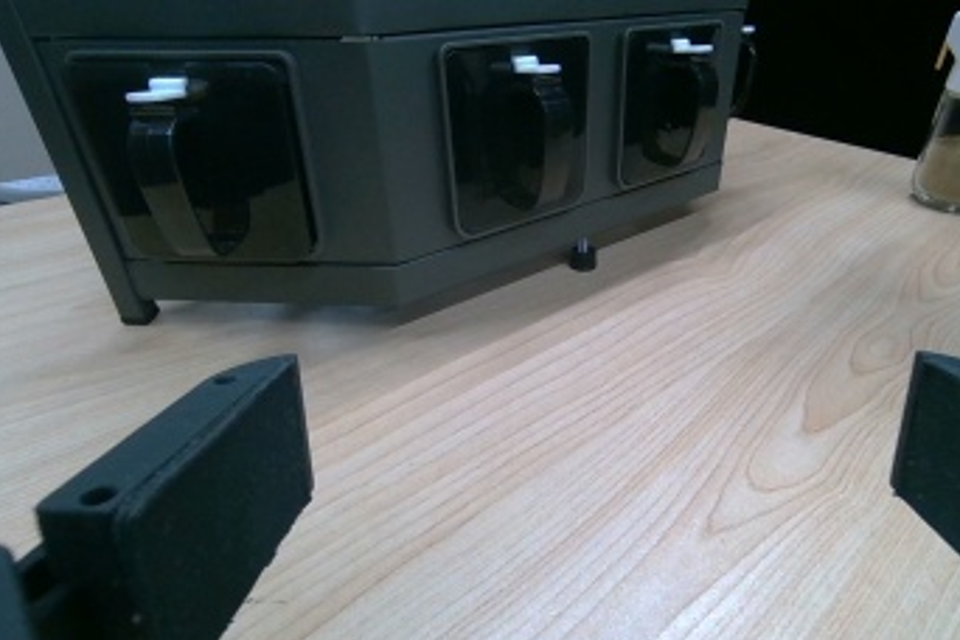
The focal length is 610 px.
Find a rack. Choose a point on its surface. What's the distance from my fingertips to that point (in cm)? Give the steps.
Where the fingertips would meet: pixel (585, 378), depth ≈ 11.4 cm
Rack: pixel (388, 138), depth ≈ 22.5 cm
Forward = object depth − fingertip depth = 22.5 − 11.4 = 11.1 cm
Right of the fingertips ≈ -6.3 cm
Down from the fingertips ≈ -8.1 cm
Total distance = √(forward² + right² + down²) = √(11.1² + (-6.3)² + (-8.1)²) = 15.1 cm
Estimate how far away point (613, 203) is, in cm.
33.2
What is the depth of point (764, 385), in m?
0.253
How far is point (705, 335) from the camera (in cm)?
28.7
